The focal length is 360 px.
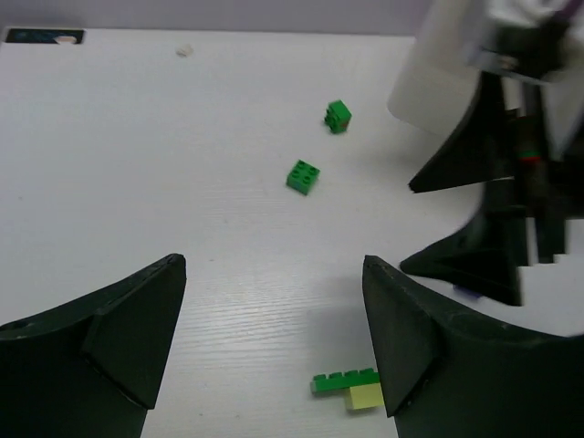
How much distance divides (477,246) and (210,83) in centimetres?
45.9

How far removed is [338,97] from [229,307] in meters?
0.36

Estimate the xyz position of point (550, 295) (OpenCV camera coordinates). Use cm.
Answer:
(32.3, 8.8, 43.0)

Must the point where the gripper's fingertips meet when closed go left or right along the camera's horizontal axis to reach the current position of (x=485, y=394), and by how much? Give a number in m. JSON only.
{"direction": "right", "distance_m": 0.039}

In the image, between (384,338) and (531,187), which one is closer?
(384,338)

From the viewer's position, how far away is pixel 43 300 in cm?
36.9

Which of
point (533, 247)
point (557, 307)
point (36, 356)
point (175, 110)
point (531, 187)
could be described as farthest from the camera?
point (175, 110)

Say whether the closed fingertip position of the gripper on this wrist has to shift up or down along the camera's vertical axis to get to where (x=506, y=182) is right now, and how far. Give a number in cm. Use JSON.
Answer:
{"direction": "up", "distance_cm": 3.6}

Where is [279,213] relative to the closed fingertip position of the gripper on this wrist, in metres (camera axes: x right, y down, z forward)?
(-0.001, -0.027, 0.294)

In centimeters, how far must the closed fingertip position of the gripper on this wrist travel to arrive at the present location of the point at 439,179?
19.4

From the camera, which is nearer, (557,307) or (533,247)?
(533,247)

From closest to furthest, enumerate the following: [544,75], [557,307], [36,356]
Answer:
1. [36,356]
2. [544,75]
3. [557,307]

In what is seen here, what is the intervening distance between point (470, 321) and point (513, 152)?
13.8 centimetres

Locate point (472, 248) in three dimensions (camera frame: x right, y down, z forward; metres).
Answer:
(0.104, 0.015, 0.199)

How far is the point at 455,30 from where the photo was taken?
1.249 feet

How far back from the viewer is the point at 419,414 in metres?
0.09

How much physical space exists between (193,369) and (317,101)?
400mm

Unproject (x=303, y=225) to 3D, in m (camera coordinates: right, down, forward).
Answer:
(0.022, 0.004, 0.440)

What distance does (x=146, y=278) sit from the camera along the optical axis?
0.11 metres

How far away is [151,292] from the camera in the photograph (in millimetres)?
114

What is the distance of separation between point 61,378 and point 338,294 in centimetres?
35.5

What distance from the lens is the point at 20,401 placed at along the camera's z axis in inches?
2.42

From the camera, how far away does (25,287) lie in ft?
1.22

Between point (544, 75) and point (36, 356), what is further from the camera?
point (544, 75)

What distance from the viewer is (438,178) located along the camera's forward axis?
0.935ft

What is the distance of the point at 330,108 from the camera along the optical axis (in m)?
0.50

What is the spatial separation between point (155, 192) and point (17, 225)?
0.507ft
